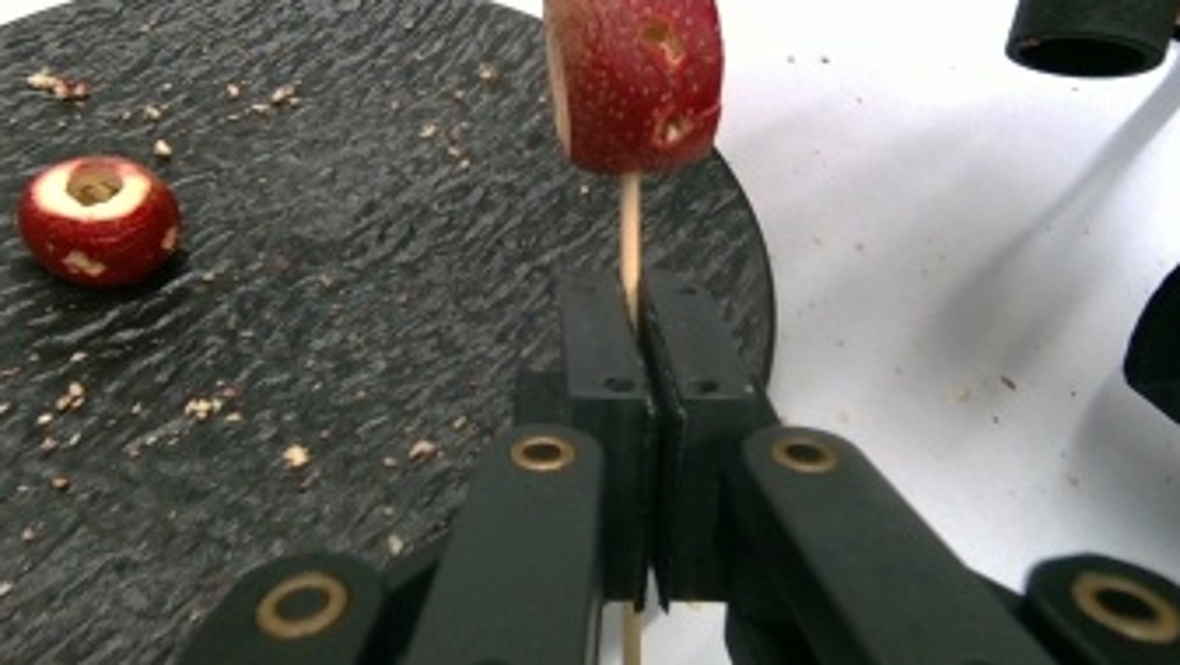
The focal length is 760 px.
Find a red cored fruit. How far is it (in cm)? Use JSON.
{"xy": [99, 208], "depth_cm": 15.3}
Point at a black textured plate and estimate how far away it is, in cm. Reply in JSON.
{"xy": [50, 421], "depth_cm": 13.7}
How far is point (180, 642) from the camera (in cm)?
11.0
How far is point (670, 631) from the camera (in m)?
0.139
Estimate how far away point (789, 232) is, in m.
0.226
